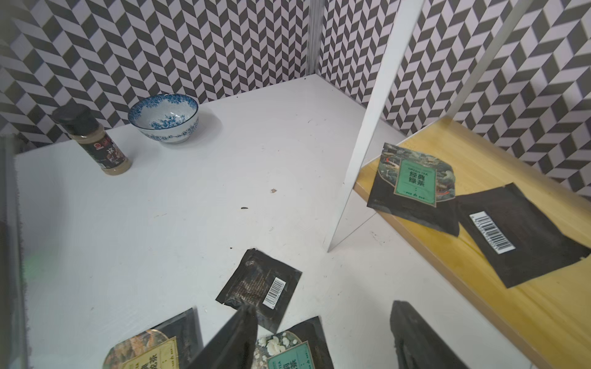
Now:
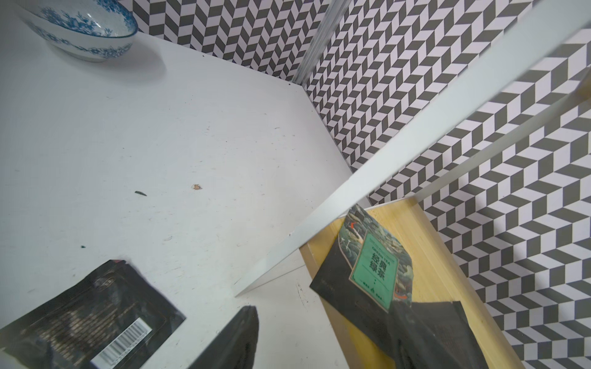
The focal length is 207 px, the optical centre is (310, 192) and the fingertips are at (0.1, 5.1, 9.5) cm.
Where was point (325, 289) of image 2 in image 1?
[378, 204]
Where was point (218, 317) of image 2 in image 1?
[321, 267]
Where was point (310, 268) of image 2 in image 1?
[363, 196]
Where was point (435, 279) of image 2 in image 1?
[482, 174]
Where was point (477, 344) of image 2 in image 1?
[537, 209]
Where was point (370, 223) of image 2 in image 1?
[403, 153]
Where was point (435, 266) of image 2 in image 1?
[482, 164]
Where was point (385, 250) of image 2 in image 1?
[421, 166]
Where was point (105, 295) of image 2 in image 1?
[254, 269]
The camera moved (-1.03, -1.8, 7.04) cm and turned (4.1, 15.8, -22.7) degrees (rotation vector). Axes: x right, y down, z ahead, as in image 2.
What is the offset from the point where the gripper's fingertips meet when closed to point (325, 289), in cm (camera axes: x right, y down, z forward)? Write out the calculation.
Same point in image 1: (378, 204)
Lens distortion: small
With the camera's turn undone = (378, 204) rotated by (-4.1, -15.8, 22.7) degrees = (308, 231)
Shift in y = 231 - 289 = -58 px
Pixels from centre = 231 - 192 = 39 px
Depth = (focal length · move down - pixels from centre · move ahead) / shift = (207 · (-1.8) - 39 · 7.04) / (-58) = (-372.6 - 274.56) / (-58) = -647.16 / (-58) = 11.2 cm
Right of the camera ≈ 0.8 cm
Down from the camera ≈ 4.9 cm
Offset = (right, down, depth) - fingertips = (0.8, 4.9, 11.2) - (0.1, 5.1, 9.5) = (0.7, -0.2, 1.7) cm
Would the fingertips close on that exact spot? no
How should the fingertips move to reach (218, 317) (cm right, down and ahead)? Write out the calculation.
Same point in image 1: (321, 267)
Lens distortion: small
With the camera's turn undone = (321, 267) rotated by (-4.1, -15.8, 22.7) degrees = (228, 274)
Shift in y = 274 - 317 = -43 px
Pixels from centre = 274 - 192 = 82 px
Depth = (focal length · move down - pixels from centre · move ahead) / shift = (207 · (-1.8) - 82 · 7.04) / (-43) = (-372.6 - 577.28) / (-43) = -949.88 / (-43) = 22.1 cm
Right of the camera ≈ -9.9 cm
Down from the camera ≈ 12.5 cm
Offset = (right, down, depth) - fingertips = (-9.9, 12.5, 22.1) - (0.1, 5.1, 9.5) = (-10.0, 7.4, 12.6) cm
Would the fingertips close on that exact spot? no
